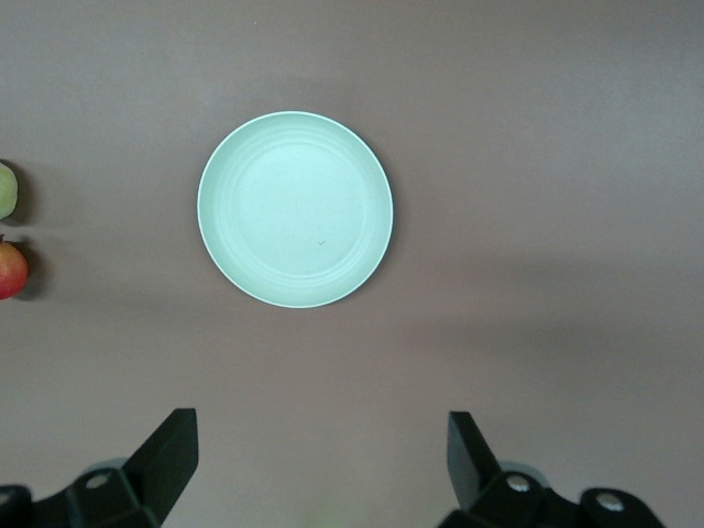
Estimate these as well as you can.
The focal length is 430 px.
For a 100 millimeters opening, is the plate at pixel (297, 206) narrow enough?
No
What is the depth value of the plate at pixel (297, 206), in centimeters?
Approximately 50.7 centimeters
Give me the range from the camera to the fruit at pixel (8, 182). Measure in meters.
Approximately 0.498 meters
